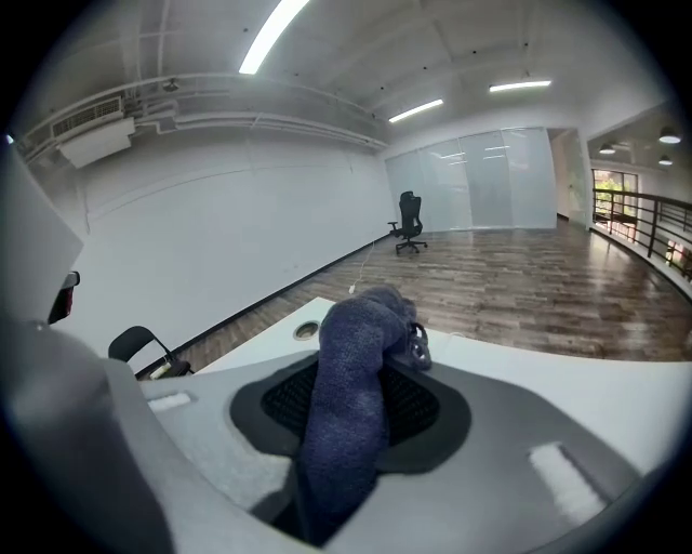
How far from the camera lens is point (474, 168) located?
2.795 metres

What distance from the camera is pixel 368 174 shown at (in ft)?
12.837

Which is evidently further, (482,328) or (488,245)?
(488,245)

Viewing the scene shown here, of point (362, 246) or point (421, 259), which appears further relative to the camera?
point (362, 246)

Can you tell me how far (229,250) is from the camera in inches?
78.37

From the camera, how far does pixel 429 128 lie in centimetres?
294.9

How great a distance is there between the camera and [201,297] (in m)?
1.746

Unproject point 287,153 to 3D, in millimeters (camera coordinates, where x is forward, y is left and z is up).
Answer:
(2372, 1103, 2096)

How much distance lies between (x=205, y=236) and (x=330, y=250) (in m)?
2.173

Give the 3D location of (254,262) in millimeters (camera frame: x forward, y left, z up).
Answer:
(2270, 1450, 166)

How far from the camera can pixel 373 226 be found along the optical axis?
422.0cm

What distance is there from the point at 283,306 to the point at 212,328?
1122 millimetres

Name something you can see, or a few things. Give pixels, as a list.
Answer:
- cloth [351, 411]

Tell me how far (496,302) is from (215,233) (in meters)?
3.274

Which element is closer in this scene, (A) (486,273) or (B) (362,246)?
(A) (486,273)

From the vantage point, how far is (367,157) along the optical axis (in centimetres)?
383.0

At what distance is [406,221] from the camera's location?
267.7 centimetres

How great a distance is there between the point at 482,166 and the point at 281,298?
16.087 ft
